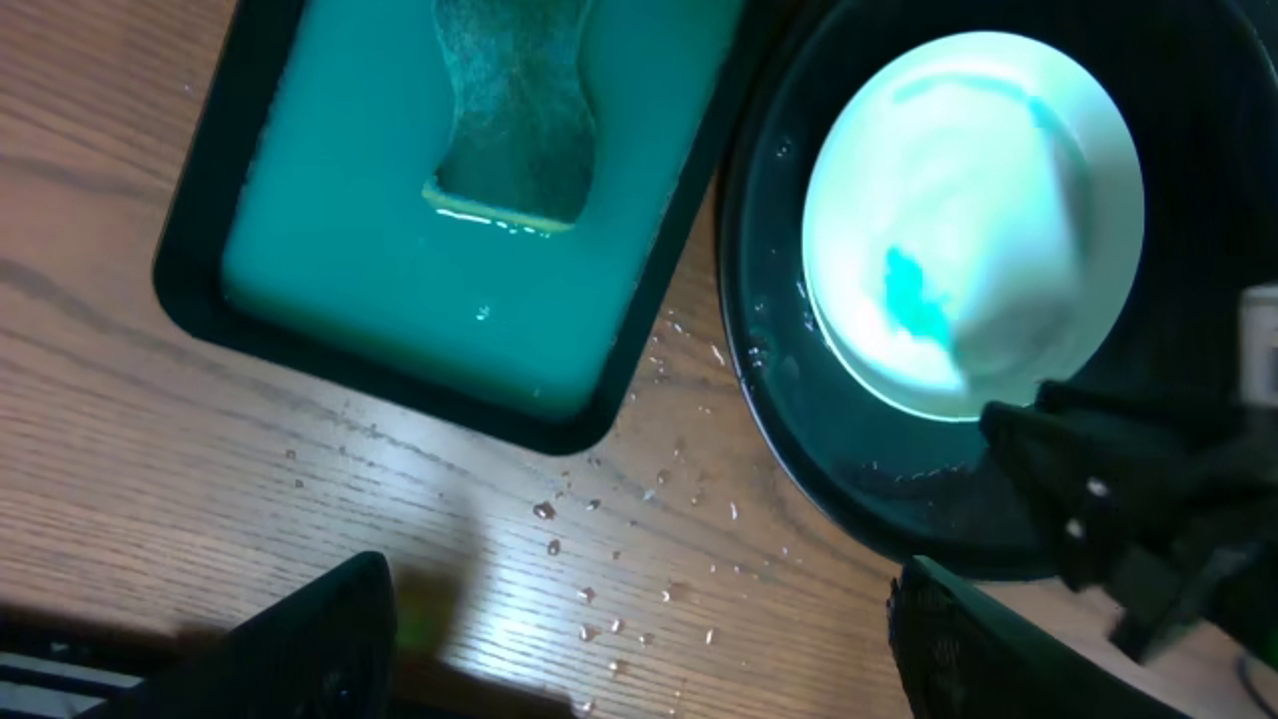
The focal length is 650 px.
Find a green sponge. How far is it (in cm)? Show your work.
Position in the image: (516, 110)
Opposite edges: (454, 110), (592, 117)
Span in the image = √((592 - 454)² + (117 - 110)²) = 138 px
Actual span ≈ 5.7 cm
Depth = focal length × actual span / span in the image = 650 × 5.7 / 138 = 26.8 cm
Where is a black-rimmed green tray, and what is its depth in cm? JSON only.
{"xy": [360, 260], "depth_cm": 28.6}
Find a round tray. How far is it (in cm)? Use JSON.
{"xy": [769, 380], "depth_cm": 32.5}
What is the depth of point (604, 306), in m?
0.308
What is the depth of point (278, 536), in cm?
30.5
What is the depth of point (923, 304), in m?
0.336
